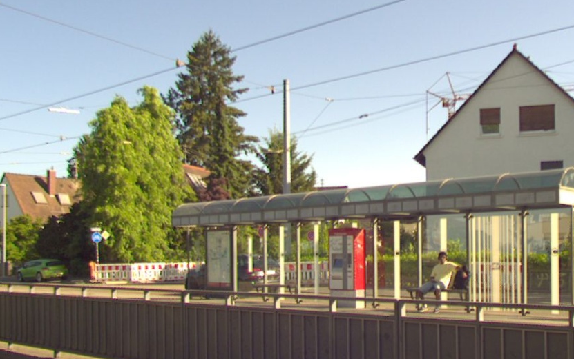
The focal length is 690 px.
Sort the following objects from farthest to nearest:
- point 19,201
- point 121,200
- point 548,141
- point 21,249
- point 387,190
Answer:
1. point 19,201
2. point 21,249
3. point 121,200
4. point 548,141
5. point 387,190

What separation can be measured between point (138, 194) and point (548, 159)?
81.1ft

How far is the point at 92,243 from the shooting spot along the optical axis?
4319 cm

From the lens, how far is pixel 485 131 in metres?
35.3

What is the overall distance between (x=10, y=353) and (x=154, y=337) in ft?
11.1

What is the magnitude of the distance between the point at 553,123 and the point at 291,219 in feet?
68.9

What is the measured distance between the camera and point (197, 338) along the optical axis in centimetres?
717

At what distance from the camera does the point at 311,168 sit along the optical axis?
2503 inches

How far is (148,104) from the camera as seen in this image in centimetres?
4967

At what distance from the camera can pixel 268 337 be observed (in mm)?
6344

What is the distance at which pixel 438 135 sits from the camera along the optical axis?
35507 mm

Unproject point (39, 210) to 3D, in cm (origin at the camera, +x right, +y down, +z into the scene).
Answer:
(-2500, 322, 7228)

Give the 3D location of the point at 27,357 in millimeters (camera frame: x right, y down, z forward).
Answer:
(-3504, 2365, 9480)

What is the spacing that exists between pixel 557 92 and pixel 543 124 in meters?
1.63

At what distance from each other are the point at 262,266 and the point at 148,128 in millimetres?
29756

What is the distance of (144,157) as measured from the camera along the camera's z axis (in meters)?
46.7

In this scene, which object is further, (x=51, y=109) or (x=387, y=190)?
(x=51, y=109)

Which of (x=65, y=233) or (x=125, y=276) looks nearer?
(x=125, y=276)

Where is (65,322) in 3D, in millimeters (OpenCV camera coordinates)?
(-2862, 1819, 9114)

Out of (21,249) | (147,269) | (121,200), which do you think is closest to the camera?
(147,269)

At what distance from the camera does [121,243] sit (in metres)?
44.4

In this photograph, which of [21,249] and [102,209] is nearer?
[102,209]

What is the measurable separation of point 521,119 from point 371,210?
69.6 ft
